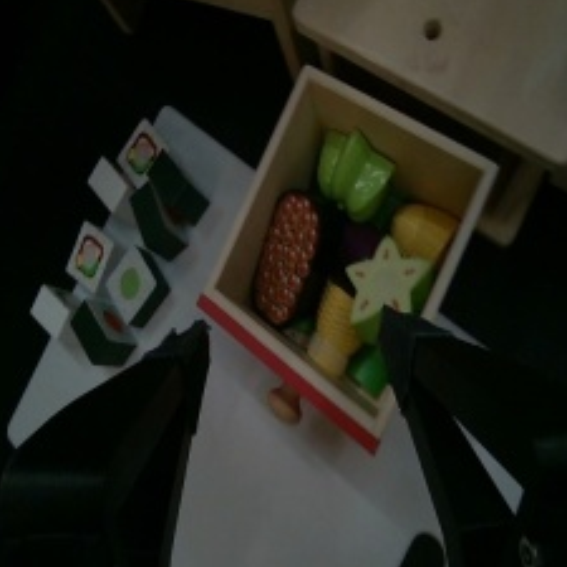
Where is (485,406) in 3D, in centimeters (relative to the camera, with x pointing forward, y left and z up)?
(8.6, -4.4, -2.0)

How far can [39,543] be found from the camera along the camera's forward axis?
6.9 cm

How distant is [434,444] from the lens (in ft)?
0.376

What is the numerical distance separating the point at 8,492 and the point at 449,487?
103 mm

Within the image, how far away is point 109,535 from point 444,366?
82 millimetres

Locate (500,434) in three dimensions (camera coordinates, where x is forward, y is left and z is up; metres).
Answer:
(0.081, -0.045, -0.023)

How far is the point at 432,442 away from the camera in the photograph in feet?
0.377

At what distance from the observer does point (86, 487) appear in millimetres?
69

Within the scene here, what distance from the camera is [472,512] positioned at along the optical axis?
4.06 inches

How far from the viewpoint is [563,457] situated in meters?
0.072

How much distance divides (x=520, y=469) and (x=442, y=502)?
1.46 inches

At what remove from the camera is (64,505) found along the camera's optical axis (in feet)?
0.226

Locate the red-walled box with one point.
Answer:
(356, 414)

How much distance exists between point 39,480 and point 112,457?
1.3cm

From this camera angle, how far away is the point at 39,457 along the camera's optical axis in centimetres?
7.2
